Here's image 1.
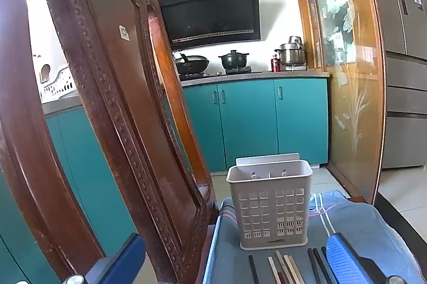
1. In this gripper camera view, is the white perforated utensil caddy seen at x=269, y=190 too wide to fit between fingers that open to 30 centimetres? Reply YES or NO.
NO
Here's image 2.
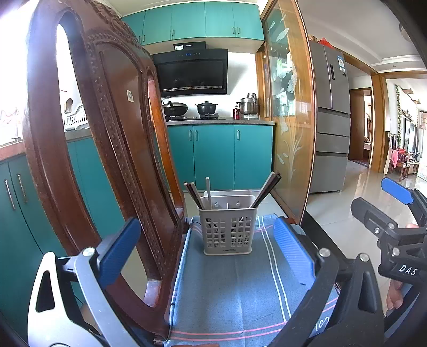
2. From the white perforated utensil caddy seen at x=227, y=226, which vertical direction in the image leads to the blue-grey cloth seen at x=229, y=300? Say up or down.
down
